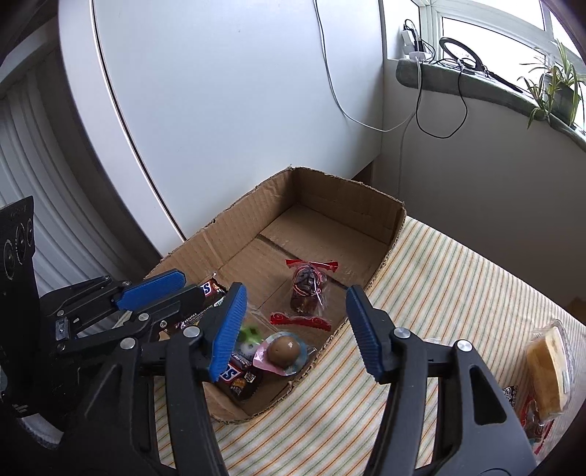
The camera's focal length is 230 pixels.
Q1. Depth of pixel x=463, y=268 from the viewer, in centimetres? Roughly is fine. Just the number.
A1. 22

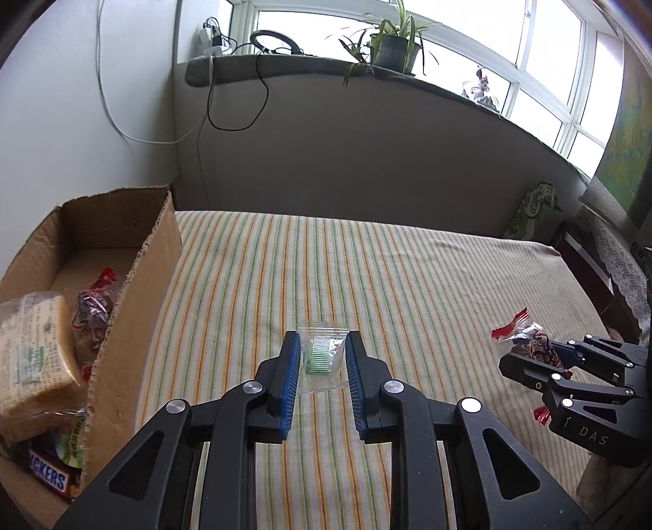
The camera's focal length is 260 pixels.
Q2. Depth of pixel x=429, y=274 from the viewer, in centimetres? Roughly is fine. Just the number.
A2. 24

